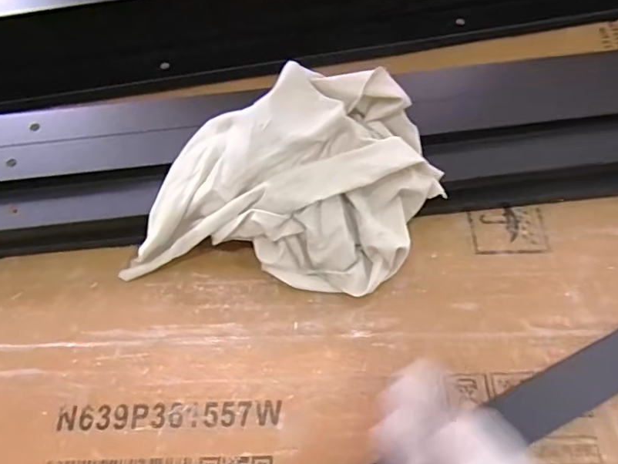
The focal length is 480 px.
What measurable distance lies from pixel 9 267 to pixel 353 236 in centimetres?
29.7

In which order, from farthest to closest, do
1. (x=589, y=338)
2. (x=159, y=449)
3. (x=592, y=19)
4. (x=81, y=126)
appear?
1. (x=592, y=19)
2. (x=81, y=126)
3. (x=589, y=338)
4. (x=159, y=449)

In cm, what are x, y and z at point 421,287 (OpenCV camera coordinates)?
(9.2, 4.5, 40.3)

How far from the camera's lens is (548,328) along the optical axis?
388mm

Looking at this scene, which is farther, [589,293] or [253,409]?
[589,293]

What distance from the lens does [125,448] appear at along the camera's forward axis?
0.347 m

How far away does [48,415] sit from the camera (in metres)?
0.355

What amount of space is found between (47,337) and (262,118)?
0.247m

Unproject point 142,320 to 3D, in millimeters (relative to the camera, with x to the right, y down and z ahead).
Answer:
(-137, 73, 395)

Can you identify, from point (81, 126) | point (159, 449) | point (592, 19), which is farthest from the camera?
point (592, 19)

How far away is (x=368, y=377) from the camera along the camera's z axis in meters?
0.370

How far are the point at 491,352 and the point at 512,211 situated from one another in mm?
131

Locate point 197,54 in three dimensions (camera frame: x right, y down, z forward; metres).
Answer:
(-0.134, -0.213, 0.578)

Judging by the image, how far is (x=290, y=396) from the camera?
1.196ft

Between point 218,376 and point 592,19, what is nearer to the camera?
point 218,376

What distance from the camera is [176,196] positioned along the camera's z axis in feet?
1.264

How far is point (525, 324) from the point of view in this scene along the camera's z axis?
0.390m

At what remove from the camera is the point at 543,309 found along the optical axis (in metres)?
0.395

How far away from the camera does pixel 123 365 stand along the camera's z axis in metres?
0.378

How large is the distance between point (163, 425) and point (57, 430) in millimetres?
78

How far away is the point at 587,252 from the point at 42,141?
0.479 m

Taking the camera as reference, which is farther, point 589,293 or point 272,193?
point 589,293

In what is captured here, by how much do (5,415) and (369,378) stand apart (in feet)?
0.901
